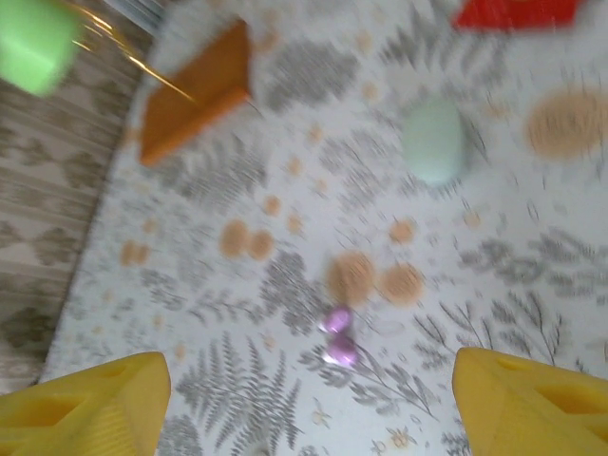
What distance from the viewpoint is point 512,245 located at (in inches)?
8.76

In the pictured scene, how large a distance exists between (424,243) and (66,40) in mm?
323

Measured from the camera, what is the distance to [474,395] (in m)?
0.084

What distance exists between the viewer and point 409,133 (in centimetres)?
25.8

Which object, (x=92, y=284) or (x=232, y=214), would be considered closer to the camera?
(x=232, y=214)

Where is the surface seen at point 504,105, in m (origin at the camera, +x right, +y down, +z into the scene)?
(0.134, -0.082, 0.248)

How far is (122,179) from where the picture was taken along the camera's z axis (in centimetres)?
58.8

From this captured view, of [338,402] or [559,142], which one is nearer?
[559,142]

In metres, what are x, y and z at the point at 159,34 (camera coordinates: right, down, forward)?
(-0.266, -0.348, 0.662)

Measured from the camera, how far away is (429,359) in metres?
0.234

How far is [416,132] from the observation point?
0.255m

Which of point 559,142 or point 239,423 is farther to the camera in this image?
point 239,423

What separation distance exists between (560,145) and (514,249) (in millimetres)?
68

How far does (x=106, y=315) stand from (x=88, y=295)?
7.6 cm

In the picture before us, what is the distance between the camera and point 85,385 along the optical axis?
0.073m

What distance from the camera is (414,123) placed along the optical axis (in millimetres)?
258

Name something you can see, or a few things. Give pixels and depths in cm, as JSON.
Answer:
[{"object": "earbuds", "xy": [337, 334], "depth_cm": 27.3}]

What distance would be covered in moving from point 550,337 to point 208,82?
1.461 feet
